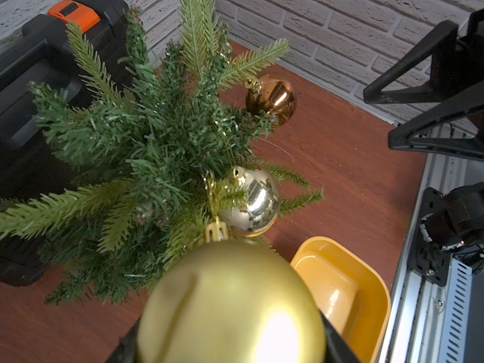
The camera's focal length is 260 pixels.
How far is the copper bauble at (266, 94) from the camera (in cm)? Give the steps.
True span ≈ 4.8 cm
Opposite edges: (247, 87), (296, 106)
Apparent span = √((296 − 247)² + (106 − 87)²) = 53 px
Distance from the camera = focal length × true span / apparent span = 260 × 4.8 / 53 = 23.5 cm
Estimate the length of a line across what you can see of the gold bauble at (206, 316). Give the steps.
True span ≈ 5.3 cm
Opposite edges: (141, 316), (320, 316)
Apparent span = 320 − 141 = 179 px
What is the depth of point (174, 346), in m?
0.067
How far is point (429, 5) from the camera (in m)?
0.538
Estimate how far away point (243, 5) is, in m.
0.760
